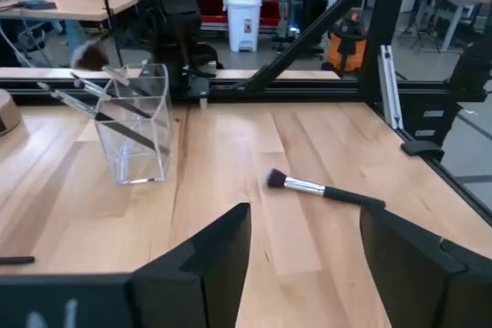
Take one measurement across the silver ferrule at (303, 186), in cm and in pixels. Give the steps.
Physical size ≈ 4.5 cm
Edge pixels: (285, 182), (323, 191)
Size in pixels = sqrt((323 - 285)^2 + (191 - 182)^2) = 39 px
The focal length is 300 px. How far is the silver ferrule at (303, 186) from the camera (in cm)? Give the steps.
Depth = focal length * physical size / size in pixels = 300 * 4.5 / 39 = 34.6 cm
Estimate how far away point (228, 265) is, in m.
0.075
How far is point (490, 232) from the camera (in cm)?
31.3
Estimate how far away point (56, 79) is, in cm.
50.5
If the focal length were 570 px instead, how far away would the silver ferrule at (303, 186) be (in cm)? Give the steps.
Depth = focal length * physical size / size in pixels = 570 * 4.5 / 39 = 65.8 cm
